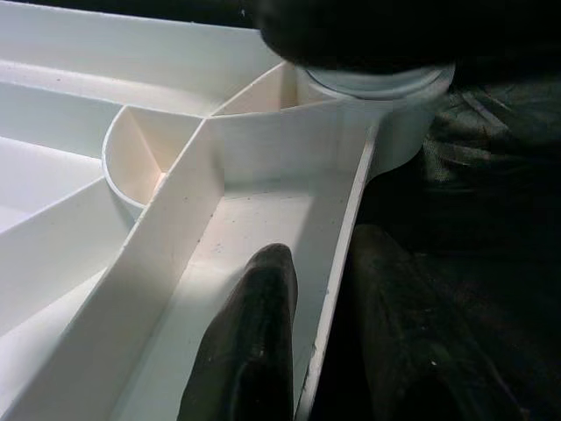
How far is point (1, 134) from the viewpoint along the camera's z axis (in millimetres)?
195

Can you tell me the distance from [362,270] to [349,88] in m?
0.072

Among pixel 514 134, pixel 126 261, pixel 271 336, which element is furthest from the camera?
pixel 514 134

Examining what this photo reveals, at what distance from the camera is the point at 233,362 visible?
0.058 meters

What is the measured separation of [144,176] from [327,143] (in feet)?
0.266

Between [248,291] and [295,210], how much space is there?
0.249 feet

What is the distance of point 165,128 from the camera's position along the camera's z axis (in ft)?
0.502

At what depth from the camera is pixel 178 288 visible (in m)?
0.131

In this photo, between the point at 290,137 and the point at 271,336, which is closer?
the point at 271,336

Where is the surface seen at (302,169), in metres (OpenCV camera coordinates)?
(0.008, -0.019, 0.152)

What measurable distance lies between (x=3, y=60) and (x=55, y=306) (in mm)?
198

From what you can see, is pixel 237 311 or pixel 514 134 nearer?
pixel 237 311

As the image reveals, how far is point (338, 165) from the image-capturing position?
0.481ft

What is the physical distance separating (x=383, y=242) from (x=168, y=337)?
8.0 cm

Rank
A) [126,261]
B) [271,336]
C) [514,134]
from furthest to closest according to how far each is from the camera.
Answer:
[514,134], [126,261], [271,336]

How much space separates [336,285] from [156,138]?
0.373ft

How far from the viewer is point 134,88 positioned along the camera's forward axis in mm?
214

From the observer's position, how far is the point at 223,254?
5.39 inches

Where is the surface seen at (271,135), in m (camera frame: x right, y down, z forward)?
(-0.005, -0.031, 0.141)

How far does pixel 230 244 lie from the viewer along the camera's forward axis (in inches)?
5.50

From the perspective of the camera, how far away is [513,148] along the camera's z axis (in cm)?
15.3

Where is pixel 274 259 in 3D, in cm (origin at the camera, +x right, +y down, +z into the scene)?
(-0.2, 1.0, 8.0)
